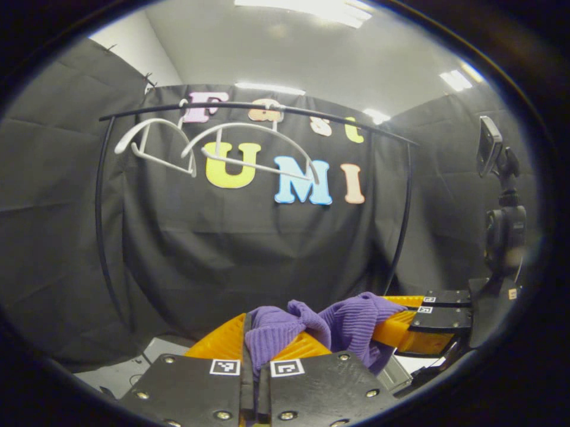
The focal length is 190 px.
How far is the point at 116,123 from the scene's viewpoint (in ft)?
2.153

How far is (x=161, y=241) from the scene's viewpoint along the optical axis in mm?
806

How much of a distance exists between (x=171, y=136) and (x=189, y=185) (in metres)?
0.424

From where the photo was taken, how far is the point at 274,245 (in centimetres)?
92.6

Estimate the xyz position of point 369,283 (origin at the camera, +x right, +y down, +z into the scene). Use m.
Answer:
(0.610, 0.541, 1.148)

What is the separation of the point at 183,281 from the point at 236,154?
0.850 meters

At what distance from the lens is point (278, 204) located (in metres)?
0.961

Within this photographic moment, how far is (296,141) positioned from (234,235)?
692 millimetres

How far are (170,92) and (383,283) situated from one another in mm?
2091

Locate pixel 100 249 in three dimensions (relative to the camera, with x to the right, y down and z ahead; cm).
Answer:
(-56.0, 13.0, 36.3)

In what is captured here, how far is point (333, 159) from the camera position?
3.526 ft

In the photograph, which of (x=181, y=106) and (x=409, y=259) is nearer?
(x=181, y=106)

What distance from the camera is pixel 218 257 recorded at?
86.9 centimetres

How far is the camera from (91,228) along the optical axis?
0.568 meters

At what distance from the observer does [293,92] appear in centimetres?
111.4

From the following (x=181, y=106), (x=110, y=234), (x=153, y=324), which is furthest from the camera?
(x=153, y=324)

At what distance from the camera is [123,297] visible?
69.1 centimetres

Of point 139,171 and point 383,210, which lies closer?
point 139,171

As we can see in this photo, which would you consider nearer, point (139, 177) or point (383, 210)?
point (139, 177)

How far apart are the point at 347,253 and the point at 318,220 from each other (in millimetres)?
291

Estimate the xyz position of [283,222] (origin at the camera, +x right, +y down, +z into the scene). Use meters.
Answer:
(-0.007, 0.049, 0.955)

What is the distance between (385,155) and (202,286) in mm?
1547

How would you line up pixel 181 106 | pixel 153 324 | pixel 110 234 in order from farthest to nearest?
pixel 153 324 > pixel 110 234 > pixel 181 106
